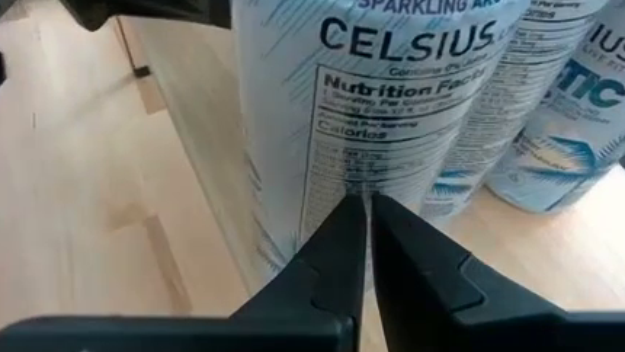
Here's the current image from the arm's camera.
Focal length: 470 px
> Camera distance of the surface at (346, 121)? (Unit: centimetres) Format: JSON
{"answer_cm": 9.2}
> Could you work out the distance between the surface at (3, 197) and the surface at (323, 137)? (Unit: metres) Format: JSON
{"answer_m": 0.360}
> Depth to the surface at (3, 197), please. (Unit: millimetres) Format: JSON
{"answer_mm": 368}
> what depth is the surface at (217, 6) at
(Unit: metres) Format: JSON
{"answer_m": 0.133}
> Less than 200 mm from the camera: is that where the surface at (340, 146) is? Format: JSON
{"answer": true}
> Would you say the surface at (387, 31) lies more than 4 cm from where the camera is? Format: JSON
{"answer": true}
